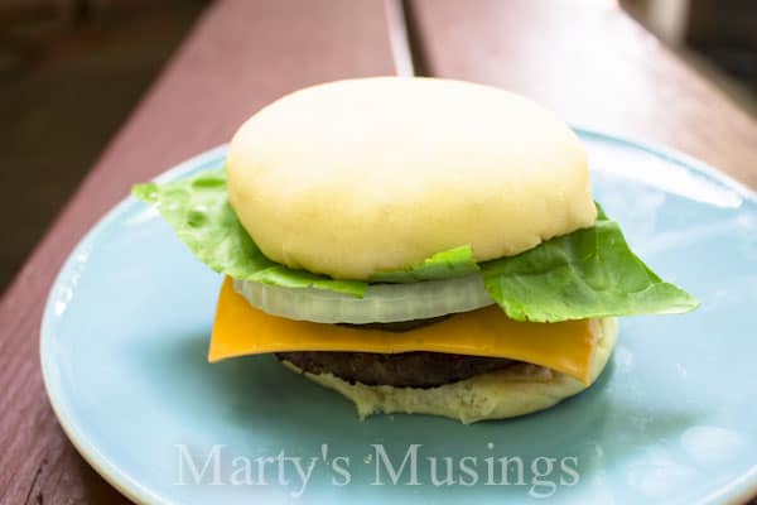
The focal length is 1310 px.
Q: How long is the hamburger at its longest point? A rough figure will do.
A: approx. 16 centimeters
Q: What would a ruler say the white onion slice @ (372, 302) is, lengthwise? A rough figure will do.
A: approx. 7 centimeters
Q: What's the overall length of the top bun @ (403, 176)? A rough figure will do.
A: approx. 10 centimeters
Q: i wonder if the hamburger is wider than 4.4 centimeters
Answer yes or no.
A: yes
Q: camera to the orange cheese slice @ (432, 338) distance pls
A rough figure will do.
A: approx. 36 centimeters
